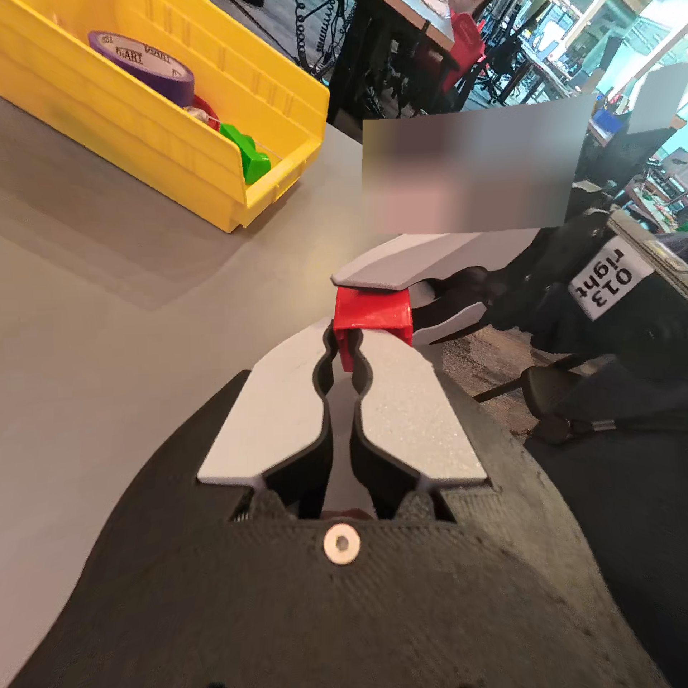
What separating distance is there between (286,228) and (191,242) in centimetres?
11.3

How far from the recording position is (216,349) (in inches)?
9.81

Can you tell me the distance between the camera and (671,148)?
11.218 ft

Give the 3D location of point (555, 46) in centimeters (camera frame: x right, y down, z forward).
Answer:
(326.4, -459.9, 446.1)

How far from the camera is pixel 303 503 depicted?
8.68 inches

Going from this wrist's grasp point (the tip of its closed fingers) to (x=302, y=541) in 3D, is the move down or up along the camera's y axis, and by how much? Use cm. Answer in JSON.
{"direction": "down", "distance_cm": 4.4}

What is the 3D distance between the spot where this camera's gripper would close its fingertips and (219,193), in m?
0.217

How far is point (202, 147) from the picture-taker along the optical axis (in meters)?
0.238

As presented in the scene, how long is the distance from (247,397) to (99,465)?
172 millimetres

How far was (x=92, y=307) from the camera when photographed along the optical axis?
0.733ft

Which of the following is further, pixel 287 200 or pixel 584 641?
pixel 287 200

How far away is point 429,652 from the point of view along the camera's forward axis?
0.038 m

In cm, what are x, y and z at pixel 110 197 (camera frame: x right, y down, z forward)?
(-22.1, -13.9, 27.4)

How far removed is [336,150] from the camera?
50.1cm

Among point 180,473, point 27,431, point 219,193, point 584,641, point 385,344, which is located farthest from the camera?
point 219,193

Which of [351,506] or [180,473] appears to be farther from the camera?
[351,506]

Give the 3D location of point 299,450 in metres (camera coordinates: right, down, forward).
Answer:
(-0.011, 0.025, 0.068)

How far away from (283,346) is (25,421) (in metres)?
0.194

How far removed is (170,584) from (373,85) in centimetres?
297.4

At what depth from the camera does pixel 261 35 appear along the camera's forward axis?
230.1cm

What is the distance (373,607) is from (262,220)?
0.371 metres

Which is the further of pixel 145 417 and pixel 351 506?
pixel 351 506

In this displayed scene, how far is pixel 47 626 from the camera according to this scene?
0.478 feet

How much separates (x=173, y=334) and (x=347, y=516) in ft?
0.670

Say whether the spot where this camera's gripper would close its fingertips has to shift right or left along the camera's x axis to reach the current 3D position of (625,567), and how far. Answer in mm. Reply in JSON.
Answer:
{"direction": "right", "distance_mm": 191}

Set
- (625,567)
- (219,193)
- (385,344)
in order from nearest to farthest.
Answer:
(385,344)
(625,567)
(219,193)

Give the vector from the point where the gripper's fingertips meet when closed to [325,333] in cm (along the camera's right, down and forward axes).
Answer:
(-0.7, 0.6, -3.0)
